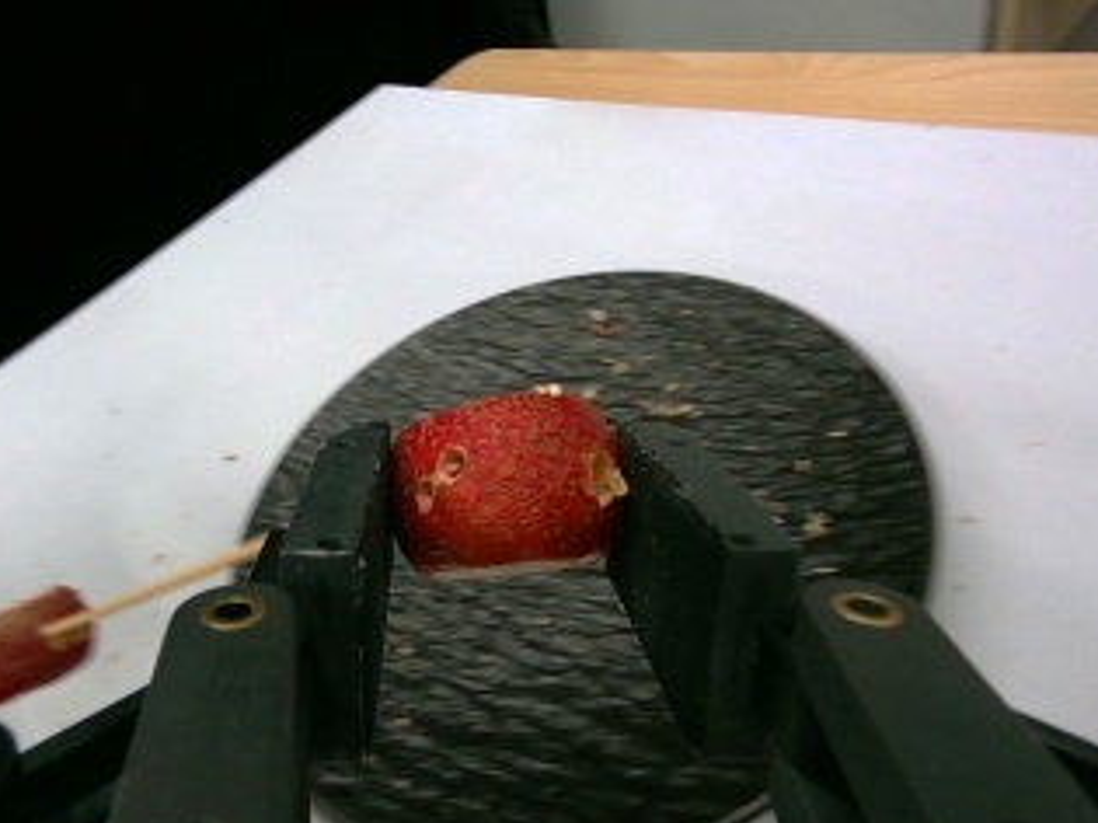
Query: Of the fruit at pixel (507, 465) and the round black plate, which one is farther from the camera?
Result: the round black plate
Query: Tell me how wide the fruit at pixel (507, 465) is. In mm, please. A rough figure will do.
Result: 27 mm
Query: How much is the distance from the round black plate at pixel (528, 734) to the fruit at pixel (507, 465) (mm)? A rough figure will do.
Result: 122 mm
